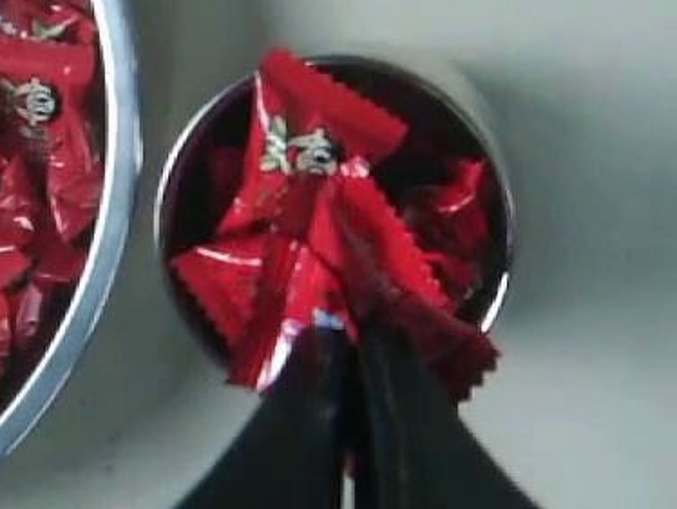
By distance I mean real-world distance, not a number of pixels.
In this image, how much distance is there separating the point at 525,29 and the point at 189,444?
0.146 metres

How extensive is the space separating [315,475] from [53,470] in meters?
0.205

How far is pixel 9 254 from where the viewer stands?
0.742 feet

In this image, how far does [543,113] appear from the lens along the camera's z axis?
0.225m

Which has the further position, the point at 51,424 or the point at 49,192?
the point at 51,424

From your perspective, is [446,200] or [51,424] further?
[51,424]

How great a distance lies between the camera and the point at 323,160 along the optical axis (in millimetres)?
154

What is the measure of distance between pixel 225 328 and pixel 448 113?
0.057 m

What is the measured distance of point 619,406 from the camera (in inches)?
9.31

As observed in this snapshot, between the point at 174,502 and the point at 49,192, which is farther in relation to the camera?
the point at 174,502

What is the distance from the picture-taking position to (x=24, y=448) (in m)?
0.268

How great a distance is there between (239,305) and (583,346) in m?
0.111

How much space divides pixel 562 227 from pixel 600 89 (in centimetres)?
3.6

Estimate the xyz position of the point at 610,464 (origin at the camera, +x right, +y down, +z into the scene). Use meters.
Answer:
(0.071, 0.054, 0.240)

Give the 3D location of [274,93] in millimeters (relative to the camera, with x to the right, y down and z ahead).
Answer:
(-11, -28, 153)

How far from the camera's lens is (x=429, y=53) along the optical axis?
22.6 cm

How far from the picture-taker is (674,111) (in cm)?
22.0

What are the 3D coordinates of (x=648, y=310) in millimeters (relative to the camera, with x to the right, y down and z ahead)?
(79, 14, 230)

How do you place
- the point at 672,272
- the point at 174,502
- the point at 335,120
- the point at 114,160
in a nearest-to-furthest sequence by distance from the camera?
the point at 335,120
the point at 114,160
the point at 672,272
the point at 174,502

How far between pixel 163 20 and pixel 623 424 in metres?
0.161

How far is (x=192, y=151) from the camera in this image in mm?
165

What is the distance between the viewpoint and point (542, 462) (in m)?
0.243

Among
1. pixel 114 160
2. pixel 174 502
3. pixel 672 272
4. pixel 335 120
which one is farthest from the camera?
pixel 174 502
